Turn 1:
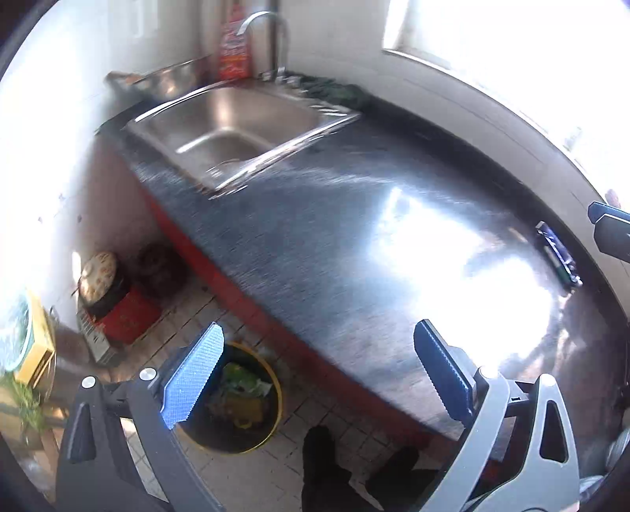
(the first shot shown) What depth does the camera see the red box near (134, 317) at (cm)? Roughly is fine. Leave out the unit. 76
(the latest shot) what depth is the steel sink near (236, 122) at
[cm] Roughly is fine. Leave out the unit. 65
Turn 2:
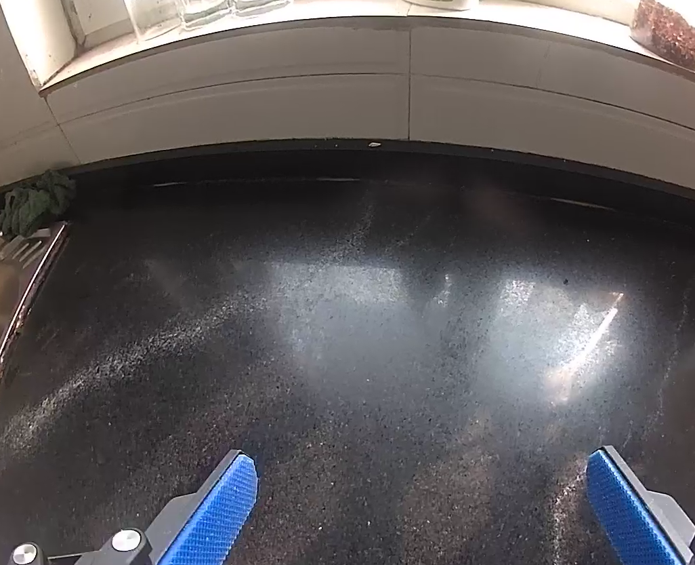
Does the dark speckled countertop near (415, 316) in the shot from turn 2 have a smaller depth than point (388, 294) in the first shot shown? no
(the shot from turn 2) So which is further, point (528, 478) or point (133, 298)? point (133, 298)
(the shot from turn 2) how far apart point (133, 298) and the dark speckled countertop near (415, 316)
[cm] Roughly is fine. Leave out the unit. 27
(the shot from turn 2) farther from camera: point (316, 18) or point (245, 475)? point (316, 18)
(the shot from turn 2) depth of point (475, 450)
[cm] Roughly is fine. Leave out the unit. 25
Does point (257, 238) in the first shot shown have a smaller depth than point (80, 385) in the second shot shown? yes
